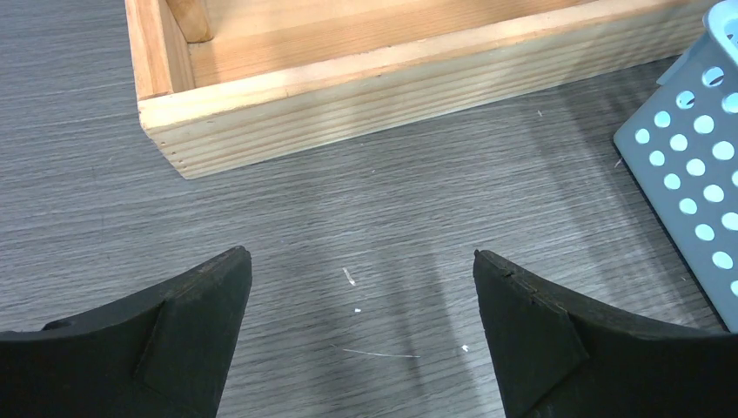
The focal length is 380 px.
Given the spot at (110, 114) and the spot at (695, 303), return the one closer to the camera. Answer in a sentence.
It looks like the spot at (695, 303) is nearer.

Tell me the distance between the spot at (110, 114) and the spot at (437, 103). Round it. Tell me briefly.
Estimated: 20 centimetres.

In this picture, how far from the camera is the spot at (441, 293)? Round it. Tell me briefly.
About 19 centimetres from the camera.

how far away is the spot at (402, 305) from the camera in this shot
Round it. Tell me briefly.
Roughly 19 centimetres from the viewpoint.

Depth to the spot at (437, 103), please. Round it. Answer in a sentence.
I'd say 22 centimetres.

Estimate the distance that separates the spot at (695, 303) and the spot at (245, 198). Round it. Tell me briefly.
About 25 centimetres, straight-line.

